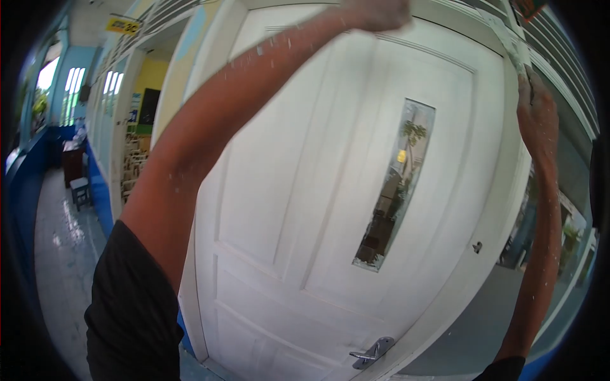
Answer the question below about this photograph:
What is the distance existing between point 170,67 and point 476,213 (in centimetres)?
103.4

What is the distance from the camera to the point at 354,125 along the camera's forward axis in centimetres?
40.8

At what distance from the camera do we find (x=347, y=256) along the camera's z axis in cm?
44.9

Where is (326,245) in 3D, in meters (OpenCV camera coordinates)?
(0.046, 0.150, 0.465)

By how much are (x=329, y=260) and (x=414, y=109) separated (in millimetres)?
413

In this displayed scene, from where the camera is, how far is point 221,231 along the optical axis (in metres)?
0.597

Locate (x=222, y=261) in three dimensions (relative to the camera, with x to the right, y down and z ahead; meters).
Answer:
(-0.305, 0.278, 0.617)

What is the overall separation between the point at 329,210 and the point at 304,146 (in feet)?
0.526

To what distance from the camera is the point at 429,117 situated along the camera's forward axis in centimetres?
34.8

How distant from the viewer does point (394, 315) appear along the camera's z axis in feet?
1.342

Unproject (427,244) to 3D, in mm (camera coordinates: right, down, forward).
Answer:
(280, 139, 379)

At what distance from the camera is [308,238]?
0.476 metres

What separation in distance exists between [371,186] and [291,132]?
8.91 inches

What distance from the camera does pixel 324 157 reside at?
0.440 m

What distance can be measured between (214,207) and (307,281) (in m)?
0.372

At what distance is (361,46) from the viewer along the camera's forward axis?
0.376 metres

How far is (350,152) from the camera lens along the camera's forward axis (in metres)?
0.419

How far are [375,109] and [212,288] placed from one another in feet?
2.862
